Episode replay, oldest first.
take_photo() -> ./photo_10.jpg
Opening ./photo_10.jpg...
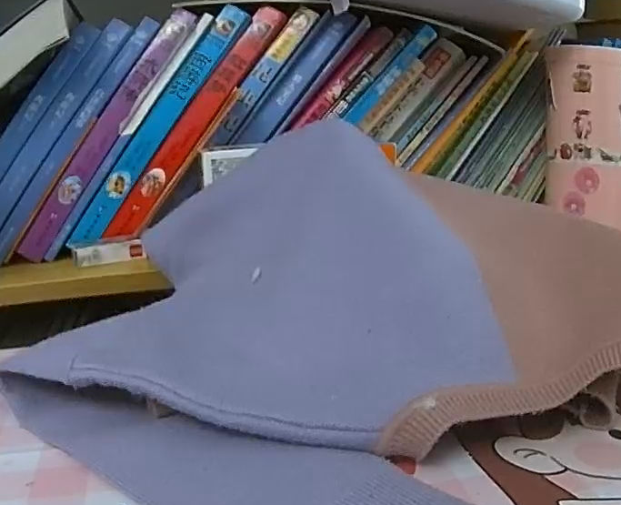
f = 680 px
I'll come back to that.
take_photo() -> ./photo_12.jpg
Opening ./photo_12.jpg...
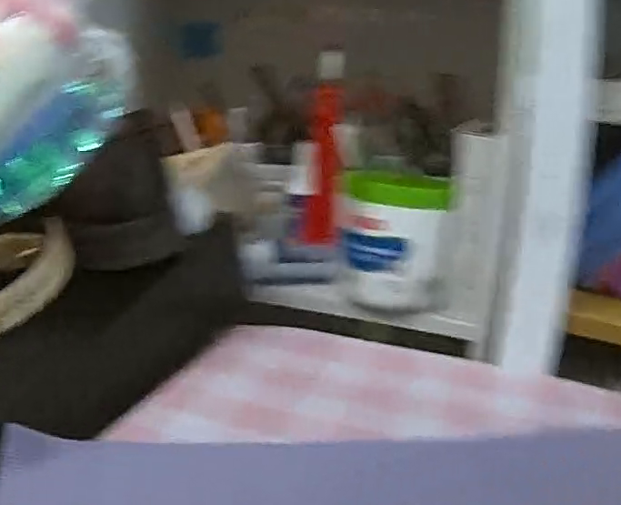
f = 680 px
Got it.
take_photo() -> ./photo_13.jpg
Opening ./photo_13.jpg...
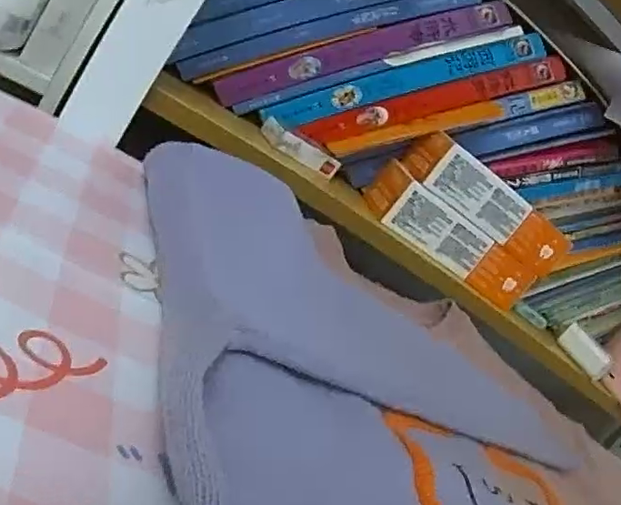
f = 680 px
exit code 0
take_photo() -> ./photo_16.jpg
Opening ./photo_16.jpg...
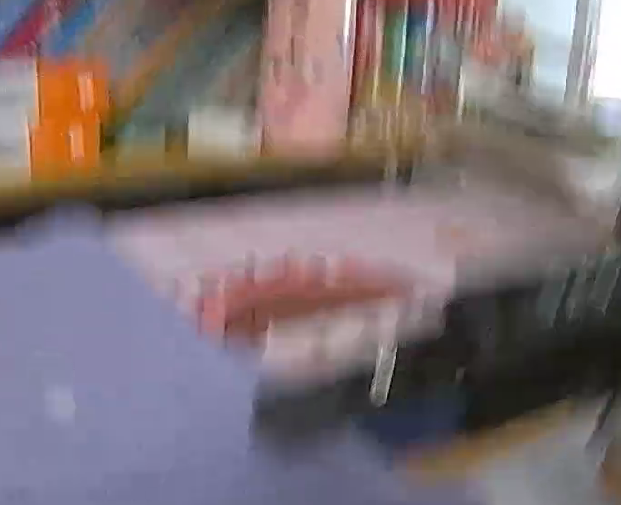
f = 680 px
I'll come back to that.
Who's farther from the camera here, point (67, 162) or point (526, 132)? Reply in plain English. I'd go with point (526, 132).
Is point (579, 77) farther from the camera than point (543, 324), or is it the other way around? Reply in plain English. Point (579, 77) lies farther out.
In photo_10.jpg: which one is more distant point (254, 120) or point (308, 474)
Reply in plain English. Point (254, 120) lies farther out.
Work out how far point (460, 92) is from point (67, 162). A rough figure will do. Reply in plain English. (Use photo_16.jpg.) I'd say 442 mm.
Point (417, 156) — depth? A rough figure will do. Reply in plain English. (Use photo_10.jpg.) 568 mm or so.
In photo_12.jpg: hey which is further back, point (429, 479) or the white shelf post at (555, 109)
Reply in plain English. The white shelf post at (555, 109), it's more distant.
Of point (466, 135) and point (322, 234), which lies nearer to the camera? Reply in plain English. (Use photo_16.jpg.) Point (322, 234) is nearer.
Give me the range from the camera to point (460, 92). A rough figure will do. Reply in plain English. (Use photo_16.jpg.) 742 mm, roughly.
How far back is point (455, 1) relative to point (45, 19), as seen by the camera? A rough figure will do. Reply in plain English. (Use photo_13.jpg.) About 71 mm.
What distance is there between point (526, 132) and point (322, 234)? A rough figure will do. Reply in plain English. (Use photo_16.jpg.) It comes to 247 mm.
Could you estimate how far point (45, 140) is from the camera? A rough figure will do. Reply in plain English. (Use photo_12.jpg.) Looks like 331 mm.
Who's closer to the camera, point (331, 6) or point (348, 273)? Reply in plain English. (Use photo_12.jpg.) I'd say point (348, 273).
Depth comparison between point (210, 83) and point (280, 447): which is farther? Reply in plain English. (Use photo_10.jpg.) point (210, 83)
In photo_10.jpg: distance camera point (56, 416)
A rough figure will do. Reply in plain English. It's about 321 mm away.
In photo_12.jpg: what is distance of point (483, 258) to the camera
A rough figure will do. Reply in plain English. Point (483, 258) sits about 510 mm away.
